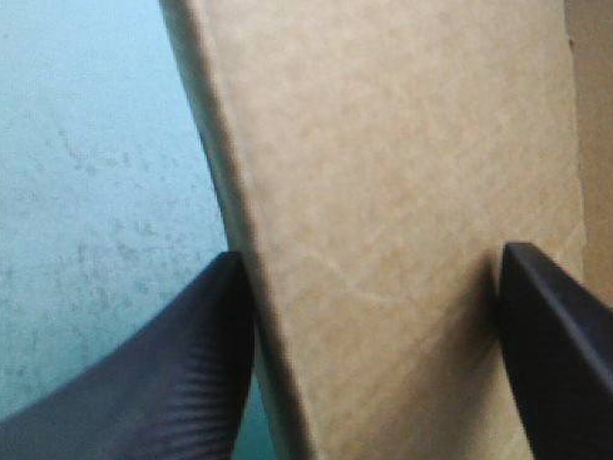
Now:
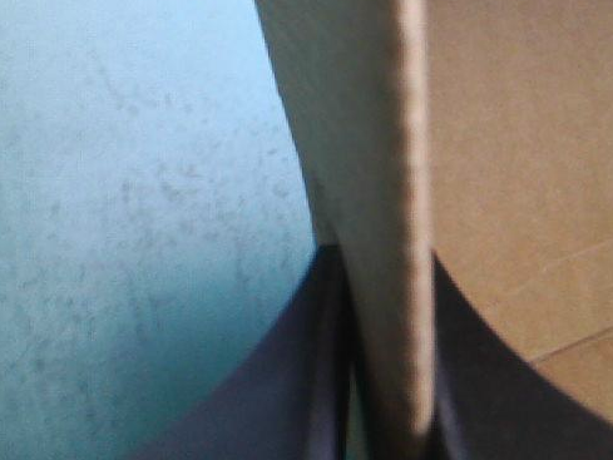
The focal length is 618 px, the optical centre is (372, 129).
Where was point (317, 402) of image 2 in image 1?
on the gripper
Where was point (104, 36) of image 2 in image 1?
[64, 98]
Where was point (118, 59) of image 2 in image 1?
[77, 120]
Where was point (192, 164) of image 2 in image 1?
[150, 223]
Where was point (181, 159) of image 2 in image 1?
[138, 218]
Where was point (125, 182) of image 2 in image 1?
[81, 243]
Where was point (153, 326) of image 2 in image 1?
hidden
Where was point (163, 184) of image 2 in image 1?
[119, 244]
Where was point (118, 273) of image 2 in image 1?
[71, 336]
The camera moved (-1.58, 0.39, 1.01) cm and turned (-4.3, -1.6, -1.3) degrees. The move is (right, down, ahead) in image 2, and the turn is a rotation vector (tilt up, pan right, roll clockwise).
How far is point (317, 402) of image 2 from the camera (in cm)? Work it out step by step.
Same point in image 1: it moves with the camera, so can't triangulate
Depth by eye ~ 6.9 cm
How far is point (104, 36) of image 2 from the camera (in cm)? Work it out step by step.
Same point in image 1: (64, 98)
Lens distortion: small
Without the rotation = (64, 98) rotated by (4.3, 1.6, 1.3) degrees = (85, 45)
Shift in x = 85 - 104 = -19 px
Pixels from centre = 85 - 372 = -287 px
Depth = (focal length * move right - pixels from centre * move ahead) / shift = (618 * (-1.58) - (-287) * 1.01) / (-19) = (-976.44 - (-289.87)) / (-19) = -686.57 / (-19) = 36.1 cm
